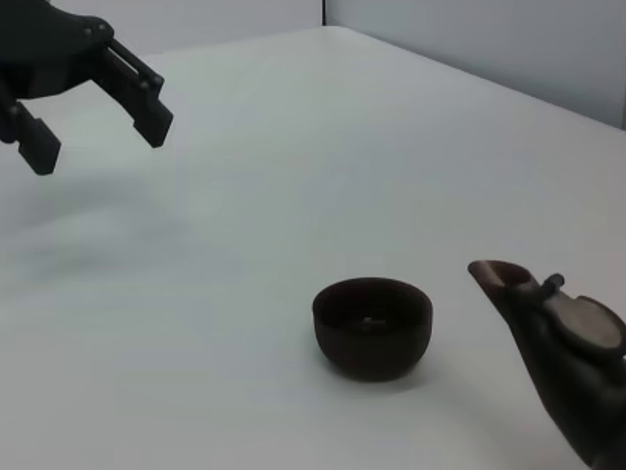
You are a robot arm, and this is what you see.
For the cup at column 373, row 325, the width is 4.8 centimeters.
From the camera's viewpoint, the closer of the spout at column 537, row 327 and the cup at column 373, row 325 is the spout.
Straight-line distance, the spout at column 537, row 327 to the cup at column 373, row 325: 12.1 centimeters.
